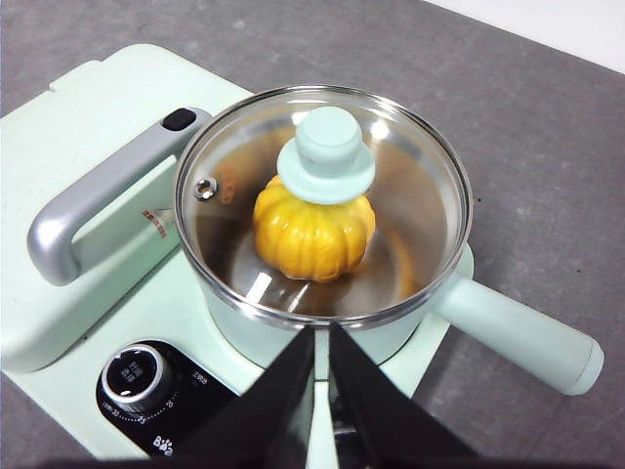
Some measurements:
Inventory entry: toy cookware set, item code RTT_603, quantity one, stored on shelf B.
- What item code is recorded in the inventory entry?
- RTT_603
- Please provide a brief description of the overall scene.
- A pale green pot with a transparent lid rests on a matching toy-like cooking appliance, and a yellow pumpkin is visible through the lid. The appliance has a grey handle and a black control panel with a round knob, and it sits on a dark grey surface. Part of a dark gripper is visible at the lower edge of the view.
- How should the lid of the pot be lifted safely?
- Grasp the knob at the centre of the lid securely and raise it straight up, keeping it level.
- does the surface at 354,28 sit closer to the lens than the surface at 130,176 does
Yes or no?
- no
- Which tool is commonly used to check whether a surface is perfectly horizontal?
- A spirit level
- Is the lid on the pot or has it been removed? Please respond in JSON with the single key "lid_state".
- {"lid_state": "on"}
